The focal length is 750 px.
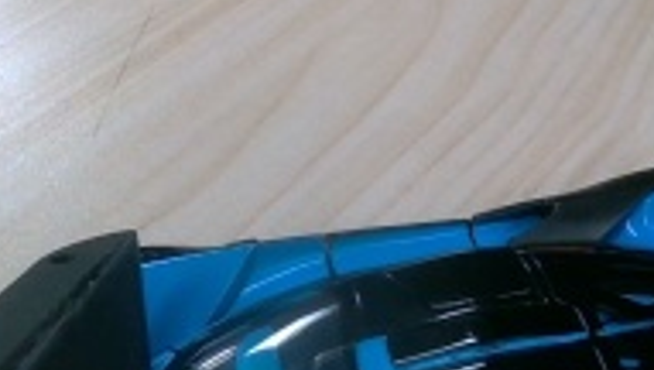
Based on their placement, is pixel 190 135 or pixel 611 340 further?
pixel 190 135

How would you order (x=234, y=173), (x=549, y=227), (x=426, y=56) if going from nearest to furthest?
1. (x=549, y=227)
2. (x=234, y=173)
3. (x=426, y=56)

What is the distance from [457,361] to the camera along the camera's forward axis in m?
0.09

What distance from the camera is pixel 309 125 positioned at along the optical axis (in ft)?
0.55

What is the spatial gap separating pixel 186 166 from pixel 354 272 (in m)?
0.06

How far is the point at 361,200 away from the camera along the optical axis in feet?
0.50

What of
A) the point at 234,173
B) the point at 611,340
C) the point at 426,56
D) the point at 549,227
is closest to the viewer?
the point at 611,340

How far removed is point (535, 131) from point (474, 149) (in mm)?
16

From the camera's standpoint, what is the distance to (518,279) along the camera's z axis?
0.10 m

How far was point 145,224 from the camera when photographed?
0.15m

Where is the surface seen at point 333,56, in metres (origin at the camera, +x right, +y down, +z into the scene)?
(0.002, -0.031, 0.182)

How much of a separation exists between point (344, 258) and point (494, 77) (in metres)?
0.08

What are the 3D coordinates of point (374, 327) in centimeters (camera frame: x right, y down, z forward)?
(0.6, 1.9, 9.7)

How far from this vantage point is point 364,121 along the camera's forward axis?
0.550ft

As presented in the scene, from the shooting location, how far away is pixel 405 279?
0.10m

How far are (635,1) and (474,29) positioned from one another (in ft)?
0.16

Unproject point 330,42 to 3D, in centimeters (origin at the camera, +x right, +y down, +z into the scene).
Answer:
(0.1, -3.5, 18.5)

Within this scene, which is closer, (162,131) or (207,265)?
(207,265)

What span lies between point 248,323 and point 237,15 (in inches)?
4.14

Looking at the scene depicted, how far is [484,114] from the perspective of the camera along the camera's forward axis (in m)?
0.17

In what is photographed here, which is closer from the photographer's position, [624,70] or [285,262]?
[285,262]

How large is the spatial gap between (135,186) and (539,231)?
0.267 ft

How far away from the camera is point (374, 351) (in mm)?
93
